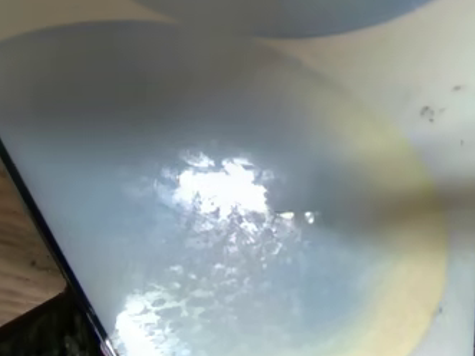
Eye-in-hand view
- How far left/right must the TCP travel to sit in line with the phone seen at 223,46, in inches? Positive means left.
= 0.4
